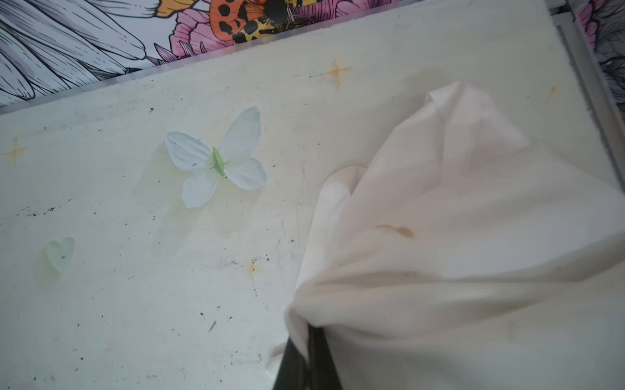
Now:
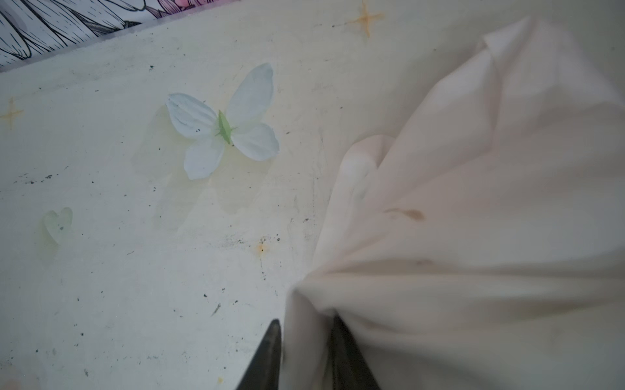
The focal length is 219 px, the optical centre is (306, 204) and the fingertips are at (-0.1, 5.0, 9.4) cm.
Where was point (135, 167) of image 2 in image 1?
[135, 199]
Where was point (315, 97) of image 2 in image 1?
[296, 135]
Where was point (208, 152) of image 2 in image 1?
[204, 184]
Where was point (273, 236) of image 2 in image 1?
[263, 256]
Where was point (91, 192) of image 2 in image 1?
[93, 222]
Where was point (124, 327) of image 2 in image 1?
[124, 348]
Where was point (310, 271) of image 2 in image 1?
[297, 287]
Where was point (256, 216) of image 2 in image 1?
[247, 239]
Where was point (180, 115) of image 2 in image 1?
[178, 151]
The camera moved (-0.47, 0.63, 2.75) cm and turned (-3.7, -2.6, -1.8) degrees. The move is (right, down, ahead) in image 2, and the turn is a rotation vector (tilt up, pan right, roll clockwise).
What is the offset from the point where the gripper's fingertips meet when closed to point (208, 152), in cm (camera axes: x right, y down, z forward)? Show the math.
In image 1: (204, 184)
Lens distortion: small, but non-square pixels can throw off triangulation
Depth by eye: about 19.3 cm
Right of the camera: about -8.7 cm
Down from the camera: about -4.4 cm
From the fingertips = (right, down, depth) - fingertips = (-8.7, -4.4, 19.3) - (-0.1, 5.0, 9.4) = (-8.6, -9.4, 9.9) cm
Would closing now pinch that exact spot? no
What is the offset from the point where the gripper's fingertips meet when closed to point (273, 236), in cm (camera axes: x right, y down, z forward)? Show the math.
In image 1: (263, 256)
Lens distortion: small
Without the rotation = (263, 256) rotated by (3.7, 2.6, 1.8) degrees = (272, 240)
Parallax in y = 240 - 236 = 4 px, too small to triangulate
Depth by eye: about 17.6 cm
Right of the camera: about -2.6 cm
Down from the camera: about 2.4 cm
From the fingertips = (right, down, depth) - fingertips = (-2.6, 2.4, 17.6) - (-0.1, 5.0, 9.4) = (-2.5, -2.6, 8.2) cm
Would closing now pinch that exact spot? no
